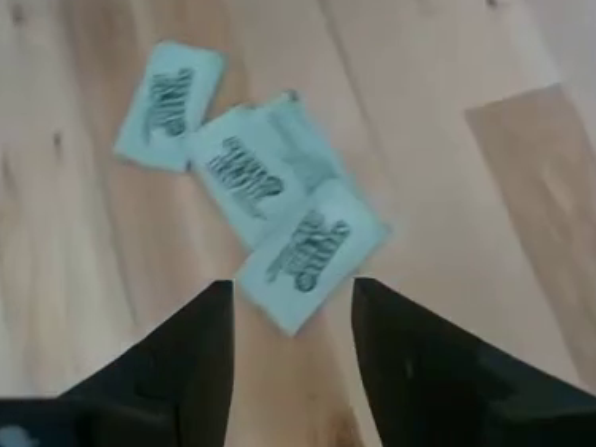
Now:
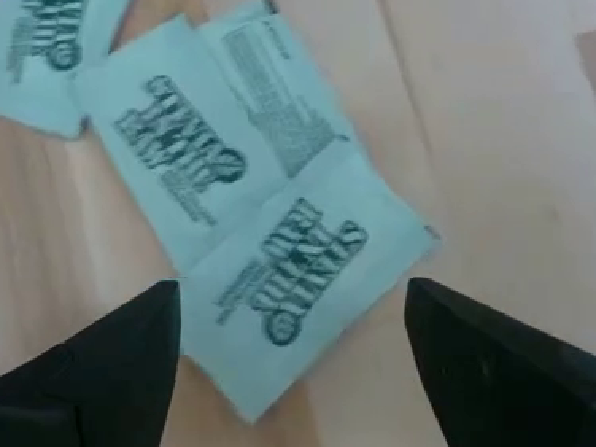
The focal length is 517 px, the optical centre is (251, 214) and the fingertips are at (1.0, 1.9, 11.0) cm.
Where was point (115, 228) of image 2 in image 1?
[208, 224]
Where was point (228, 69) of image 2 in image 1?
[270, 133]
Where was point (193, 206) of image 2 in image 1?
[253, 209]
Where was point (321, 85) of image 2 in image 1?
[323, 141]
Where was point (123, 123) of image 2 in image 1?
[211, 164]
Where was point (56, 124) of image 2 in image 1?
[171, 166]
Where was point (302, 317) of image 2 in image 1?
[317, 275]
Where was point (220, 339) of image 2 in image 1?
[270, 291]
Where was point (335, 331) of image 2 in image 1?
[335, 283]
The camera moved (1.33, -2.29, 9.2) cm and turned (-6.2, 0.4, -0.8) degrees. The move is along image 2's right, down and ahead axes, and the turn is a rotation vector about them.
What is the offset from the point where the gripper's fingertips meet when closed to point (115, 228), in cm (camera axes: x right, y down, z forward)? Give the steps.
Match in image 1: (208, 224)
Lens distortion: small
With the camera's turn undone = (208, 224) rotated by (6.2, -0.4, 0.8) degrees = (204, 167)
Disparity in x = 204 - 115 = 89 px
Pixels from centre = 204 - 251 = -47 px
Depth = (focal length * move right - pixels from centre * move ahead) / disparity = (517 * 1.33 - (-47) * 9.2) / 89 = (687.61 - (-432.4)) / 89 = 1120.01 / 89 = 12.6 cm
Right of the camera = (x - centre x) * depth / focal length = (115 - 251) * 12.6 / 517 = -3.3 cm
Down from the camera = (y - centre y) * depth / focal length = (228 - 214) * 12.6 / 517 = 0.3 cm
From the fingertips = (right, down, depth) - fingertips = (-3.3, 0.3, 12.6) - (1.0, 1.9, 11.0) = (-4.3, -1.6, 1.6) cm
Would the fingertips close on that exact spot? no
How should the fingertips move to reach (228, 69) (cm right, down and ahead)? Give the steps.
Match in image 1: (270, 133)
Lens distortion: small
With the camera's turn undone = (270, 133) rotated by (6.2, -0.4, 0.8) degrees = (268, 75)
Disparity in x = 268 - 228 = 40 px
Pixels from centre = 268 - 251 = 17 px
Depth = (focal length * move right - pixels from centre * move ahead) / disparity = (517 * 1.33 - 17 * 9.2) / 40 = (687.61 - 156.4) / 40 = 531.21 / 40 = 13.3 cm
Right of the camera = (x - centre x) * depth / focal length = (228 - 251) * 13.3 / 517 = -0.6 cm
Down from the camera = (y - centre y) * depth / focal length = (69 - 214) * 13.3 / 517 = -3.7 cm
From the fingertips = (right, down, depth) - fingertips = (-0.6, -3.7, 13.3) - (1.0, 1.9, 11.0) = (-1.6, -5.6, 2.3) cm
Would the fingertips close on that exact spot? no
